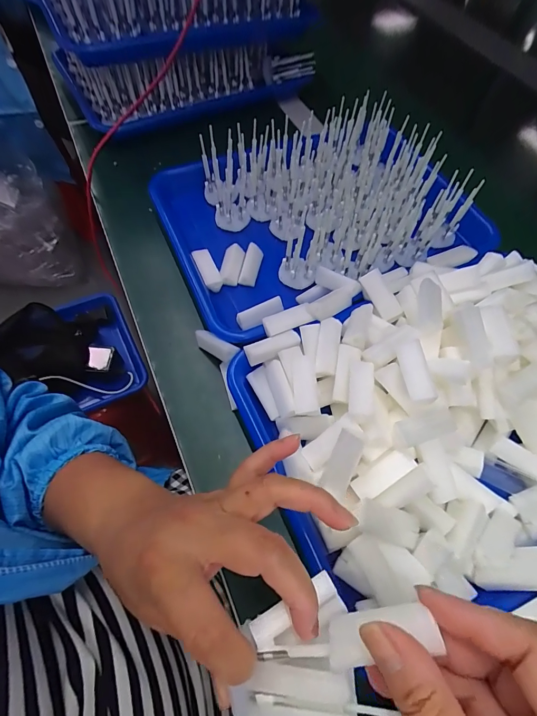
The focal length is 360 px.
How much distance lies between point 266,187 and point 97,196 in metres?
0.204

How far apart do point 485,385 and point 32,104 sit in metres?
1.111

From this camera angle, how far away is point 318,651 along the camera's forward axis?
16.2 cm

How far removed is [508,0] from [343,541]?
161.0 cm

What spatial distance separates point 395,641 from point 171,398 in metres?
0.239

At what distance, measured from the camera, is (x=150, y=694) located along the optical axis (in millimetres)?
236

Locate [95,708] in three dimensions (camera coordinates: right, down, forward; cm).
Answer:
(-9.9, 20.0, 20.5)

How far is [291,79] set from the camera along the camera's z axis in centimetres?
54.2

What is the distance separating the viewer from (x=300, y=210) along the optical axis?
38.9 centimetres

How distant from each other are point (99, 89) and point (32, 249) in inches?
33.04

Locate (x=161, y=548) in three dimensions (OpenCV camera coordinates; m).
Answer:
(-0.050, 0.089, 0.168)

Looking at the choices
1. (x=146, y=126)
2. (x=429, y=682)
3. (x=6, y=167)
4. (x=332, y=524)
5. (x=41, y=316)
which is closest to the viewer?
(x=429, y=682)

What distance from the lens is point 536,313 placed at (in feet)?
0.881

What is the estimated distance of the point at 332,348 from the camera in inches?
11.44

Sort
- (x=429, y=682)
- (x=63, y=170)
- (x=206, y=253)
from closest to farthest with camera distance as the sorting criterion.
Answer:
(x=429, y=682)
(x=206, y=253)
(x=63, y=170)

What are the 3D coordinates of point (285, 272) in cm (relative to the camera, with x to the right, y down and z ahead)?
(1.8, -9.0, 37.5)

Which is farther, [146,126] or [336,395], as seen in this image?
[146,126]

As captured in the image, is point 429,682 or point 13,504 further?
point 13,504

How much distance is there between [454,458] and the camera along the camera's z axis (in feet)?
0.890

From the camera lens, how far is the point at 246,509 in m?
0.185

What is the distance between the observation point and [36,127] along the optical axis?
0.885 metres

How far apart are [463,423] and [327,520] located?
0.173m
